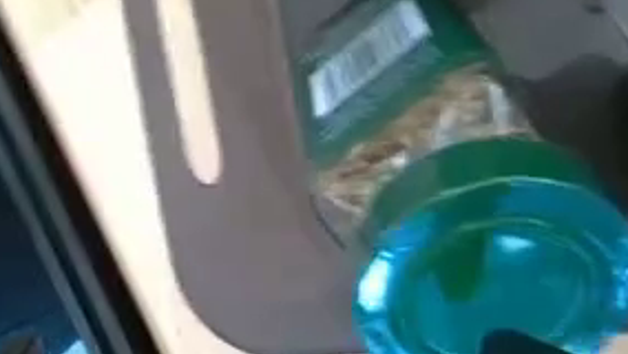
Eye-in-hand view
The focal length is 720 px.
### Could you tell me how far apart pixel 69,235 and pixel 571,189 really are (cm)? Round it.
roughly 19 cm

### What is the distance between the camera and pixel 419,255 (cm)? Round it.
roughly 12 cm

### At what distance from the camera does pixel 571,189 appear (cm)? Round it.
roughly 12 cm

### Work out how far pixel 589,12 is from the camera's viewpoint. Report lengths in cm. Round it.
roughly 21 cm

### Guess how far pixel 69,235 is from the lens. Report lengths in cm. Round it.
roughly 26 cm

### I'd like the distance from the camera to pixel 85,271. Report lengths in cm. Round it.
roughly 26 cm

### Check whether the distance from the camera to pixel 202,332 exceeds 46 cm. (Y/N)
N

